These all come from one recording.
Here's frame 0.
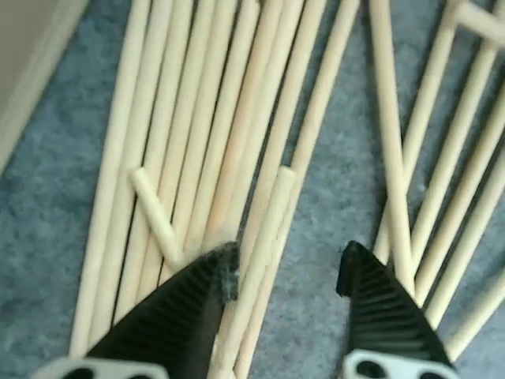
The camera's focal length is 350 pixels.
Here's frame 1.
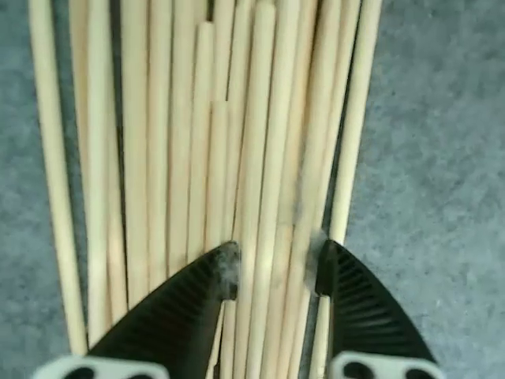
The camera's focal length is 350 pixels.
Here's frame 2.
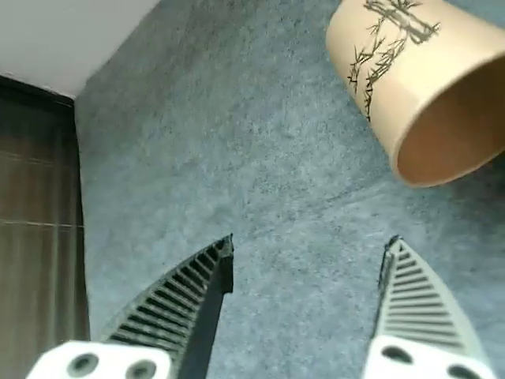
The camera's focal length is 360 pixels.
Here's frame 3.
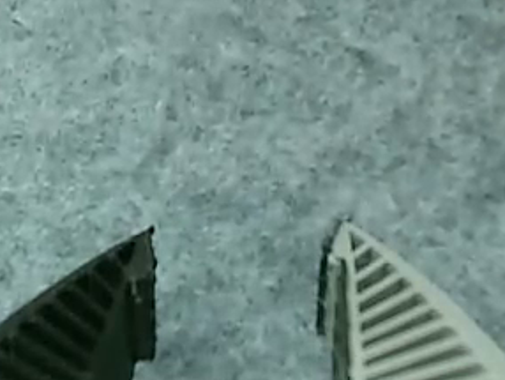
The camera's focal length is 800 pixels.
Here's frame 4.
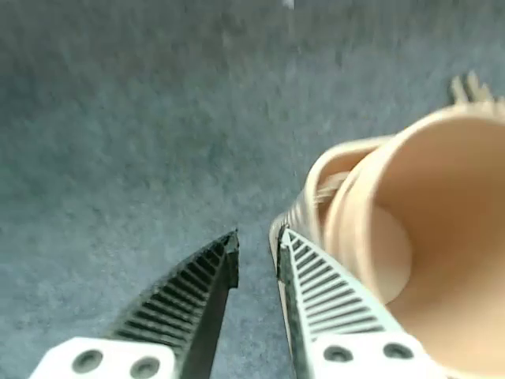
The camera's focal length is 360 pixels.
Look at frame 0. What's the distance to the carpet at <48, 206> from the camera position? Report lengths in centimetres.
12.2

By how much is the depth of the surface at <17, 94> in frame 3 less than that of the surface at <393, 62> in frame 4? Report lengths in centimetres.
16.9

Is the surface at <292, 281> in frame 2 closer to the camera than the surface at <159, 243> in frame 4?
yes

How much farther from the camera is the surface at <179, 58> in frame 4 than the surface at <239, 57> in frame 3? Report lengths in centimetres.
18.4

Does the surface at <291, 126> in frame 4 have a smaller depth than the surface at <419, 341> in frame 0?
no

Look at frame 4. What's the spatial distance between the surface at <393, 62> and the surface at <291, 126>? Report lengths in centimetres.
10.0

